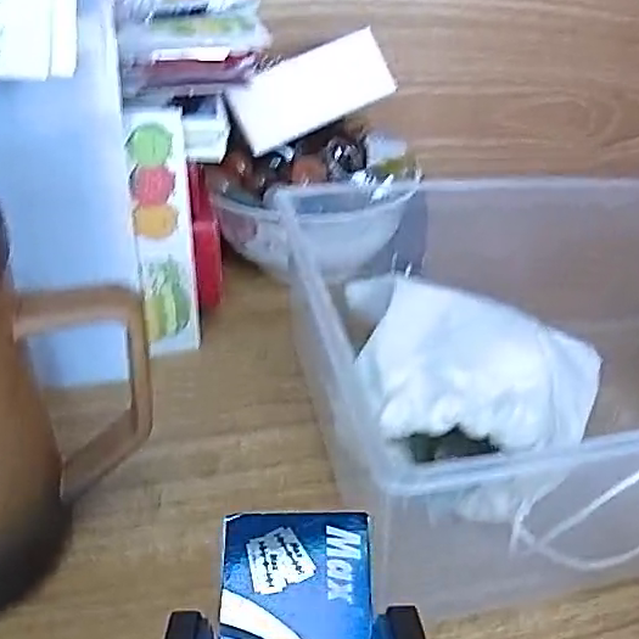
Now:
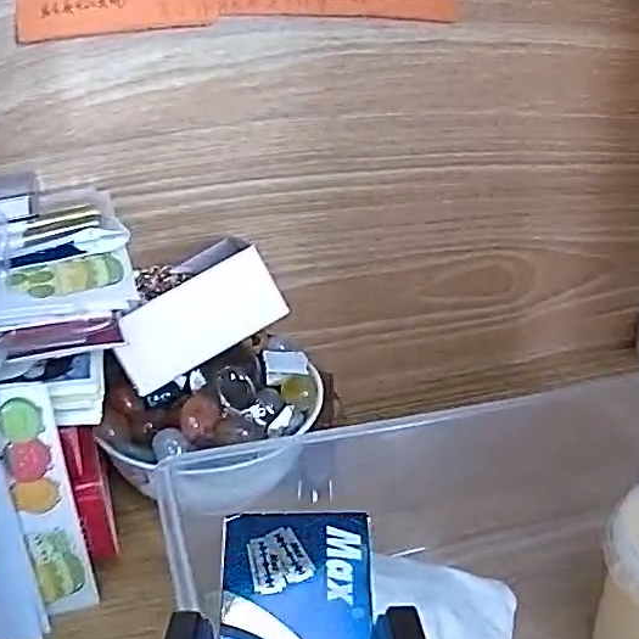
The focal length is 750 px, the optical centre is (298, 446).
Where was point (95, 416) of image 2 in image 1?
[218, 155]
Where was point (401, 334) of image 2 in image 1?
[485, 154]
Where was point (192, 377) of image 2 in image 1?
[301, 149]
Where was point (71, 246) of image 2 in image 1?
[204, 8]
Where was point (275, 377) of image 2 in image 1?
[376, 160]
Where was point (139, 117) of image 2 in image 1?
out of view
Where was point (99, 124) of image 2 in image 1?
out of view
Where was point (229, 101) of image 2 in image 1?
out of view
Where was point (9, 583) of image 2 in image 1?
hidden
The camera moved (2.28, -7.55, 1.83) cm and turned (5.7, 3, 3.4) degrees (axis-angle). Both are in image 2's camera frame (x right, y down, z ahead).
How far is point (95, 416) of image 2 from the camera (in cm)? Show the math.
Match in image 1: (218, 155)
Lens distortion: too large to triangulate
Depth by eye ≈ 27.3 cm
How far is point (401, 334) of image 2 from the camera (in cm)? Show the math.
Match in image 1: (485, 154)
Lens distortion: too large to triangulate
Depth by eye ≈ 42.2 cm
